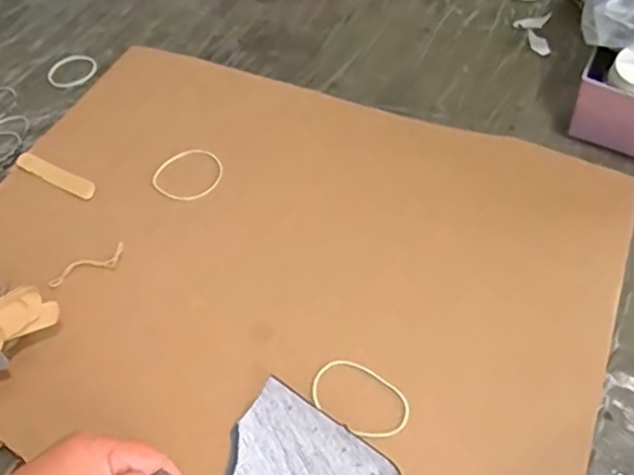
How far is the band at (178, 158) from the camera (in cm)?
50.6
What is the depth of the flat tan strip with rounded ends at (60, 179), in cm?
51.1
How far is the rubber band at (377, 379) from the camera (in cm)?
37.7
